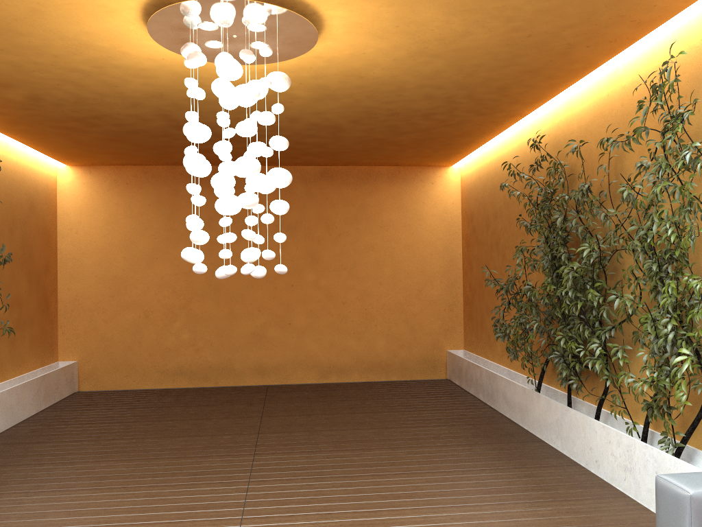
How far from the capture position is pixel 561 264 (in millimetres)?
4879

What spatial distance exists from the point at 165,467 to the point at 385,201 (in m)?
4.92

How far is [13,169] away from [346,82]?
428 centimetres

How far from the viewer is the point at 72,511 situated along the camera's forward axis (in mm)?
3862

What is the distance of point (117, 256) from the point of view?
815 centimetres

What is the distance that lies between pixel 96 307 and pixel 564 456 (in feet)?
20.1

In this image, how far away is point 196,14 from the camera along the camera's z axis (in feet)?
11.0

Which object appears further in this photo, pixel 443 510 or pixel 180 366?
pixel 180 366

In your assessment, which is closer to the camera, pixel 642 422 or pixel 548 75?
pixel 642 422

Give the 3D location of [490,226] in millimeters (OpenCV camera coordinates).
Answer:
(1696, -446, 7393)

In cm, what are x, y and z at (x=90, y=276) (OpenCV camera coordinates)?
(-348, 17, 810)

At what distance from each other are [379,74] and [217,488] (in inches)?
127

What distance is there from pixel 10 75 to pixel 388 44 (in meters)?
2.80

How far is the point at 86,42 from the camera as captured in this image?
3891 millimetres

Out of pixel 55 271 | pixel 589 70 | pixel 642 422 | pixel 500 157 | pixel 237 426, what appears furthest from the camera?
pixel 55 271

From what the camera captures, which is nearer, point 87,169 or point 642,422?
point 642,422

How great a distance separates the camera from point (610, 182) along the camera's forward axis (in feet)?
15.2

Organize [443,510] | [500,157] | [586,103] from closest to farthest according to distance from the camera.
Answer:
[443,510], [586,103], [500,157]

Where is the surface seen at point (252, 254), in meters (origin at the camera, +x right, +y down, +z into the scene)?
(-0.59, -0.06, 3.62)

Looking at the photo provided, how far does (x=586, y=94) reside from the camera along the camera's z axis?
498 cm

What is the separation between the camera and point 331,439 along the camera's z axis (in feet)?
17.9

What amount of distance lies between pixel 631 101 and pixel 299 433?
393 centimetres

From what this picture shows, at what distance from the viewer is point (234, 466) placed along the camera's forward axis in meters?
4.73
